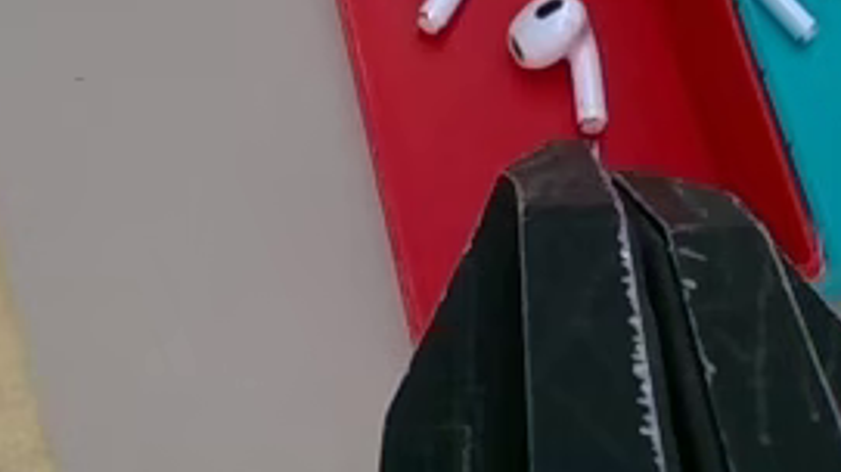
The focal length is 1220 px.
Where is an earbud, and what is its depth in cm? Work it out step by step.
Pixel: (550, 32)
Endpoints: (526, 7), (603, 87)
Apparent size = sqrt((603 - 526)**2 + (87 - 7)**2) = 111 px
Real size ~ 2.4 cm
Distance from the camera = focal length * real size / apparent size = 1220 * 2.4 / 111 = 26.4 cm
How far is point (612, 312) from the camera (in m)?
0.07
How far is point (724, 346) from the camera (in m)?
0.07
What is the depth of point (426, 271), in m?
0.25
